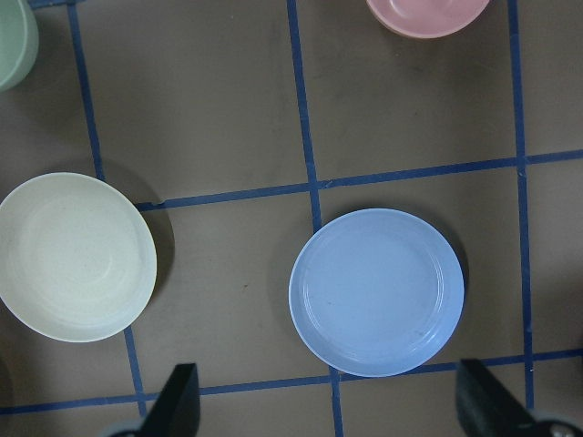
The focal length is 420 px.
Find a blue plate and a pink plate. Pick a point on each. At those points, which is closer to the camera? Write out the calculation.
Blue plate: pixel (377, 279), depth: about 50.0 cm
Pink plate: pixel (415, 18), depth: about 45.2 cm
Comparison: 45.2 < 50.0
Closer to the camera: pink plate
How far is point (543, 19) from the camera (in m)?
0.459
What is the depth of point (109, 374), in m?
0.528
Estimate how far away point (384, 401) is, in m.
0.525
